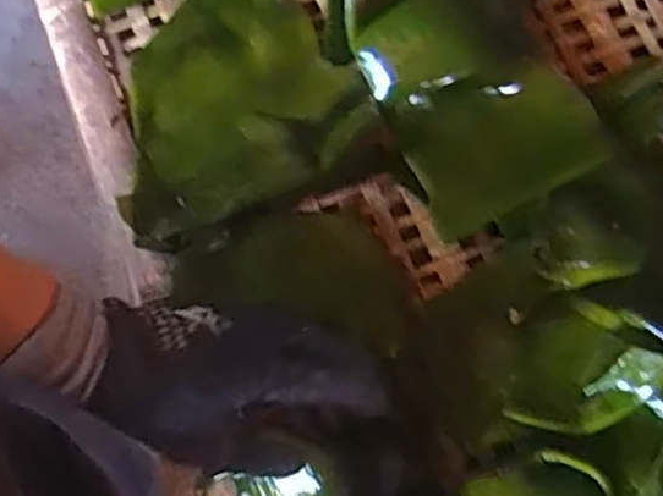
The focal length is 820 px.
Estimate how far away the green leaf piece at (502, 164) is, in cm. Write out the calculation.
Endpoints: (418, 182), (584, 95)
True size ≈ 13.4 cm
Size in the image = √((584 - 418)² + (182 - 95)²) = 187 px
Depth = focal length × true size / size in the image = 820 × 13.4 / 187 = 58.8 cm
